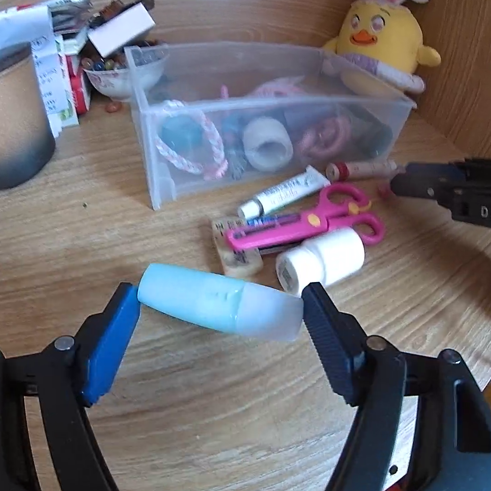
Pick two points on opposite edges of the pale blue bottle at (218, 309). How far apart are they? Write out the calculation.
Real size ≈ 2.3 cm
Edge pixels: (214, 330), (226, 276)
Apparent size = sqrt((226 - 214)^2 + (330 - 276)^2) = 55 px
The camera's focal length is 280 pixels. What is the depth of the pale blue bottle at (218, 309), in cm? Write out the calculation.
Distance = focal length * real size / apparent size = 280 * 2.3 / 55 = 11.7 cm
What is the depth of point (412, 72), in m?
0.309
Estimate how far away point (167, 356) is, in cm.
12.8
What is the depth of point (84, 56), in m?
0.265
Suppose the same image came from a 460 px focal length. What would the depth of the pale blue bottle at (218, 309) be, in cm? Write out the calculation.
Distance = focal length * real size / apparent size = 460 * 2.3 / 55 = 19.2 cm
